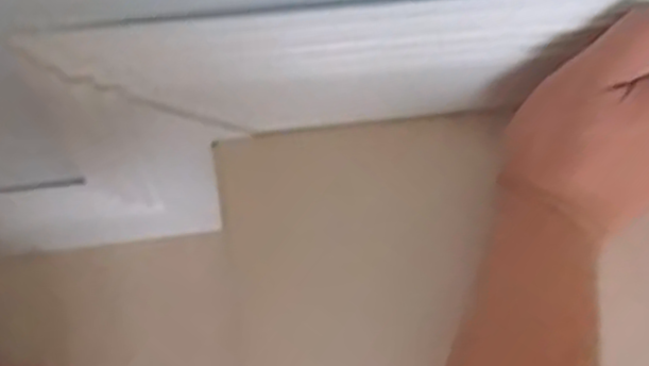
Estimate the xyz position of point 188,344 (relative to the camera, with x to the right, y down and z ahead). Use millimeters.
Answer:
(-91, 108, 571)

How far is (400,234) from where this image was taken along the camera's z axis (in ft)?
1.391

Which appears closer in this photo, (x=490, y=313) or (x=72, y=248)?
(x=490, y=313)

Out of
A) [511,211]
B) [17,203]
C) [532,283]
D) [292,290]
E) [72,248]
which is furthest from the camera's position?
[72,248]

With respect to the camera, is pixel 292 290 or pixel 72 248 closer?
pixel 292 290

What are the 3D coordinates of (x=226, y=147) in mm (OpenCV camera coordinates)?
(-51, -18, 440)

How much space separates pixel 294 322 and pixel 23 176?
18.4cm

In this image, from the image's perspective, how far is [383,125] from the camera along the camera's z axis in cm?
43.5

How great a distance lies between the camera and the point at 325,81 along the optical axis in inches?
15.58

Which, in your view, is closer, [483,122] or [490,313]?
[490,313]

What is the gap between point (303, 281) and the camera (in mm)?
428

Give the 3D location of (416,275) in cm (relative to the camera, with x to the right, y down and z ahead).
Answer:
(4.5, 4.5, 41.8)

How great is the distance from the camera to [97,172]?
0.496 meters

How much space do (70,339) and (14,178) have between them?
0.146m

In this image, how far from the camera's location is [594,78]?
36.7cm

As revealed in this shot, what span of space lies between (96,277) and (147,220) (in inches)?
2.46

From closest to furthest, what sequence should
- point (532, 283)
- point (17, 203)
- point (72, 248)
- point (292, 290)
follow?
point (532, 283)
point (292, 290)
point (17, 203)
point (72, 248)

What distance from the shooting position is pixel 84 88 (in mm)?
368

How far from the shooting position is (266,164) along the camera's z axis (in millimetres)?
437

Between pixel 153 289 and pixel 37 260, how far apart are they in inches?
3.23

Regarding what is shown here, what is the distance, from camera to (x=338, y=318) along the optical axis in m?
0.422

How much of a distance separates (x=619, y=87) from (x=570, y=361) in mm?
118

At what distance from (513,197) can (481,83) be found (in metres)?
0.060
